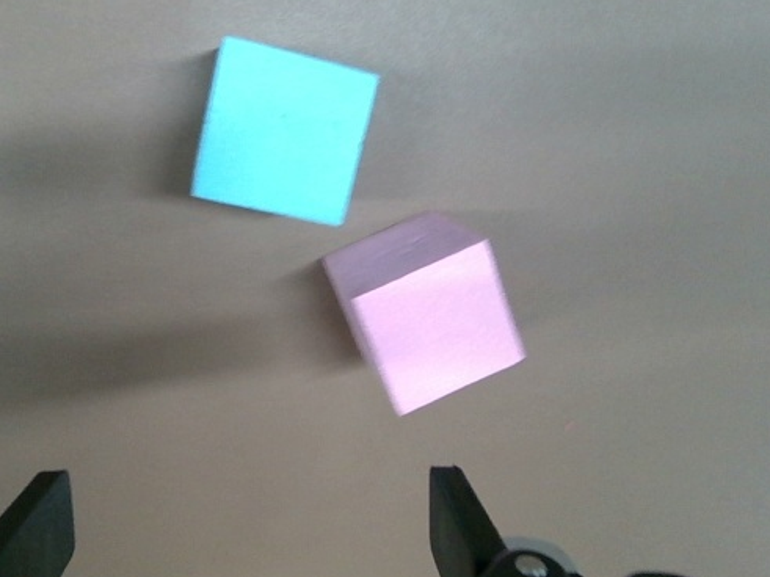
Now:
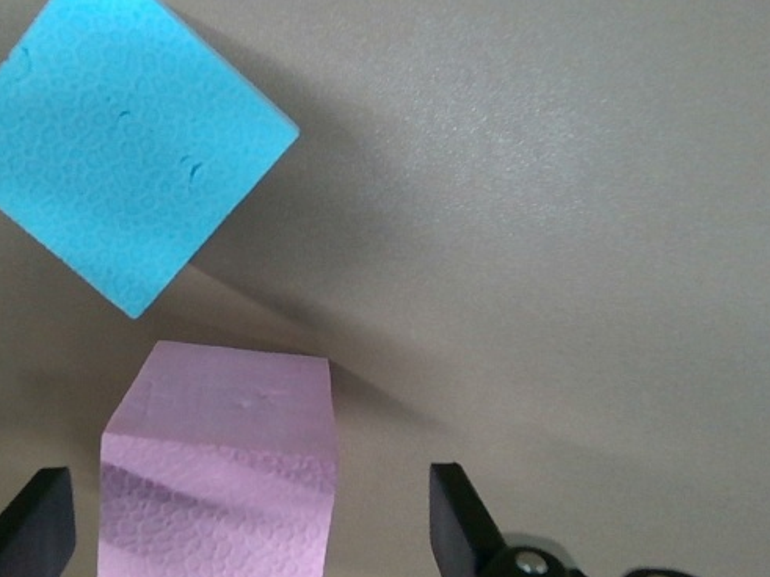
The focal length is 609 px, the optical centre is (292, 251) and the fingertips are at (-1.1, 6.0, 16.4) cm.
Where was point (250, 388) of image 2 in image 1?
[404, 243]
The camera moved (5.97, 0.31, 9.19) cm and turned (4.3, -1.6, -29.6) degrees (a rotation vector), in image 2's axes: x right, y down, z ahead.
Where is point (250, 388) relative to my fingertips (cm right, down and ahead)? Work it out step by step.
Match in image 1: (404, 243)
Lens distortion: small
Corrected for the turn = (404, 243) rotated by (-4.3, 1.6, 29.6) degrees = (399, 348)
Shift in x = 399 − 250 = 149 px
Pixels from centre = 399 − 292 = 107 px
Depth = (focal length × move right − pixels from centre × move ahead) ÷ shift = (609 × 5.97 − 107 × 9.19) ÷ 149 = (3635.73 − 983.33) ÷ 149 = 2652.4 ÷ 149 = 17.8 cm
Right of the camera = (x − centre x) × depth ÷ focal length = (250 − 292) × 17.8 ÷ 609 = -1.2 cm
Down from the camera = (y − centre y) × depth ÷ focal length = (388 − 251) × 17.8 ÷ 609 = 4.0 cm
Offset = (right, down, depth) − fingertips = (-1.2, 4.0, 17.8) − (-1.1, 6.0, 16.4) = (-0.1, -2.0, 1.4) cm
Between the fingers? no
